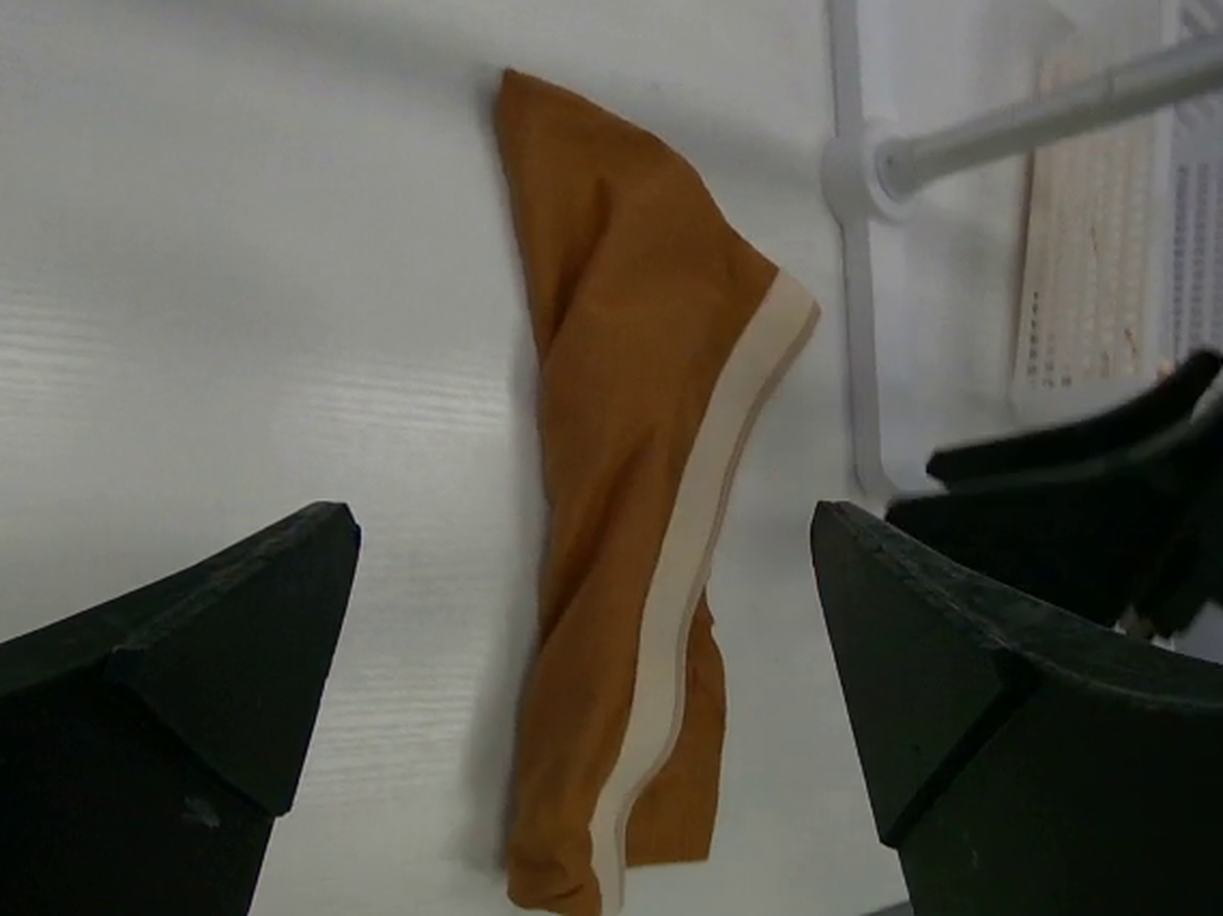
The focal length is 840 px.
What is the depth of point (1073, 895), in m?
0.072
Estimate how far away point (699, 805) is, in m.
0.386
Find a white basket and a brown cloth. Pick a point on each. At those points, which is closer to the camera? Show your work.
White basket: at (1155, 213), depth ≈ 47.4 cm
Brown cloth: at (667, 327), depth ≈ 39.0 cm
Compare the depths: 39.0 < 47.4
Answer: brown cloth
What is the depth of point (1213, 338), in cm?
67.7
